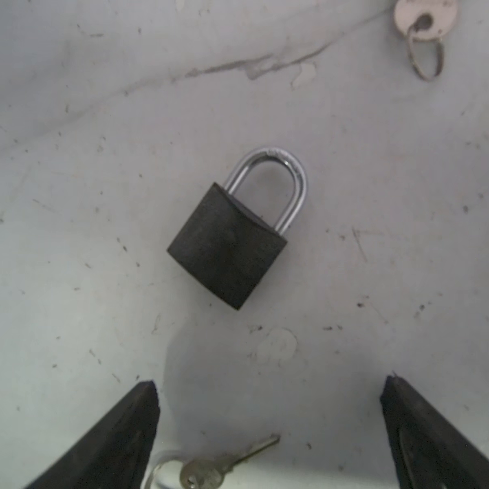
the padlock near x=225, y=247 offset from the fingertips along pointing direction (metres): 0.02
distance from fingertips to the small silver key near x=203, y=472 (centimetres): 4
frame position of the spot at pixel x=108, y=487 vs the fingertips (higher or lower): lower
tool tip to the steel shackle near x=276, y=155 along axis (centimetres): 4
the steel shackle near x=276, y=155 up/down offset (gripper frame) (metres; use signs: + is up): 0.07
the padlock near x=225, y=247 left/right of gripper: left
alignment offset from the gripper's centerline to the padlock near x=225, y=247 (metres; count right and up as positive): [-0.01, 0.04]
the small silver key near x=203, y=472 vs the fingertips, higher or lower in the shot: lower
